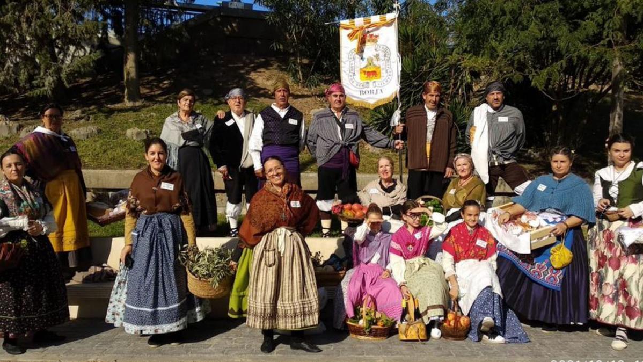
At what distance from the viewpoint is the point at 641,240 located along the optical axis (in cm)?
427

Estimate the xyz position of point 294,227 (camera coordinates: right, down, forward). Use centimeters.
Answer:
(-20, 36, 420)

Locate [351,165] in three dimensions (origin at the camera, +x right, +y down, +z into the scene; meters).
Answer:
(0.32, -0.16, 5.79)

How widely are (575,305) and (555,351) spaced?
1.86 feet

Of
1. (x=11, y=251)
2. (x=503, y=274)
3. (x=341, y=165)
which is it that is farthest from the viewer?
(x=341, y=165)

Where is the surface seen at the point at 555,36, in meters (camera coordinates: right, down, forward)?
(3.22, -2.00, 7.56)

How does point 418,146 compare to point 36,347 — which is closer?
point 36,347

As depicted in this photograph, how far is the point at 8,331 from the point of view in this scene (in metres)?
4.08

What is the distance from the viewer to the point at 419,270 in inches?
182

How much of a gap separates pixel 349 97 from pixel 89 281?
337cm

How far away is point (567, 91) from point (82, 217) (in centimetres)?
840

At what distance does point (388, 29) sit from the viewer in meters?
6.30

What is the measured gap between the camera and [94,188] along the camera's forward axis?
7.56m

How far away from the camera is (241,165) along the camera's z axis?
5.93 meters

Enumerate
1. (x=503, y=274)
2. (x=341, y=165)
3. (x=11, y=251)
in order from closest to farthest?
(x=11, y=251) < (x=503, y=274) < (x=341, y=165)

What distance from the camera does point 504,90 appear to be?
19.5 feet

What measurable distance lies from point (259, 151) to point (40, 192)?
2.09m

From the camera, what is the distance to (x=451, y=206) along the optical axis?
17.2 ft

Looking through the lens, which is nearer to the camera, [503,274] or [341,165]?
[503,274]

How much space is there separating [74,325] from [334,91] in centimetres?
332

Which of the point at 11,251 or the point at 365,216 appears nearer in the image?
the point at 11,251

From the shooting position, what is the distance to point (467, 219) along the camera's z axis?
15.1 feet

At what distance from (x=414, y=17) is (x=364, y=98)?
6.35m
